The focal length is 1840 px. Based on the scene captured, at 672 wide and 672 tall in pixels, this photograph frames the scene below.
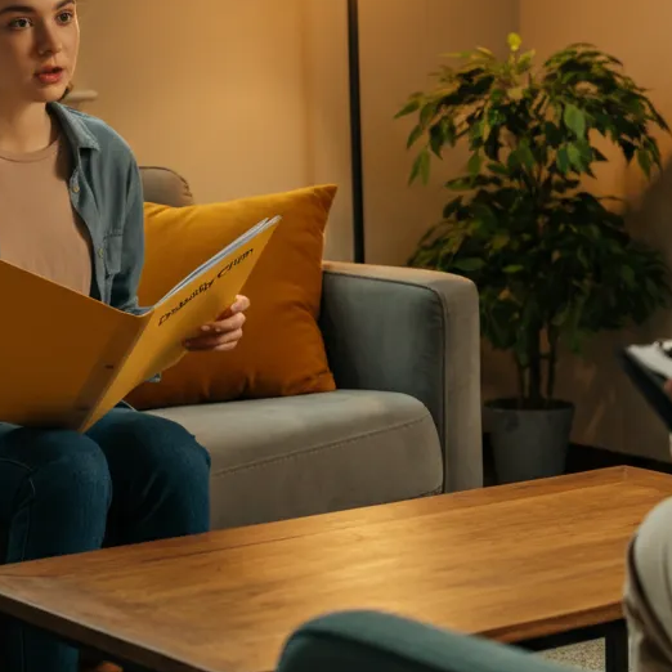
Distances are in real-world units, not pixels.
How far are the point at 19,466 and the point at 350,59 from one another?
186cm

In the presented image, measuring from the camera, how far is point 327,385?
10.4 feet

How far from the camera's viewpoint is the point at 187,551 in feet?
6.62

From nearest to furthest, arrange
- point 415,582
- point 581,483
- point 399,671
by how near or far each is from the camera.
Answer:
point 399,671 → point 415,582 → point 581,483

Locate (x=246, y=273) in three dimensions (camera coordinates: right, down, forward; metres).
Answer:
(-0.12, -0.08, 2.45)

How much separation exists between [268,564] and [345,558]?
0.08 meters

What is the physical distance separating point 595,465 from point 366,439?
164 centimetres

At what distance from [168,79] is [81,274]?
57.6 inches

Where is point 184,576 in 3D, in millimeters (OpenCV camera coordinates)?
(-153, 244, 1910)

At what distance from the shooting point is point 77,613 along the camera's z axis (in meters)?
1.76

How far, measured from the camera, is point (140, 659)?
1.65 m

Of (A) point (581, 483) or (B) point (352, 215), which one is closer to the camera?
(A) point (581, 483)

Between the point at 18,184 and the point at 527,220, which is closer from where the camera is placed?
the point at 18,184

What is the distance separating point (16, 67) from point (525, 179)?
1.74 meters

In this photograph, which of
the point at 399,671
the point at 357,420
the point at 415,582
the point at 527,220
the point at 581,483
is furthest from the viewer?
the point at 527,220

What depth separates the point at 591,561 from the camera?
6.34ft

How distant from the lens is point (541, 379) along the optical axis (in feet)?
14.7

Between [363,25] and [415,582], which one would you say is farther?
[363,25]

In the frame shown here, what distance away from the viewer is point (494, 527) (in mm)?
2102

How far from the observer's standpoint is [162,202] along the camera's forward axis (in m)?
3.36

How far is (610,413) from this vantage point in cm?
445

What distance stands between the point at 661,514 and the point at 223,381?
1.80 metres

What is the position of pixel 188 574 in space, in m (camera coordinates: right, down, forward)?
(-0.15, 0.24, 1.91)
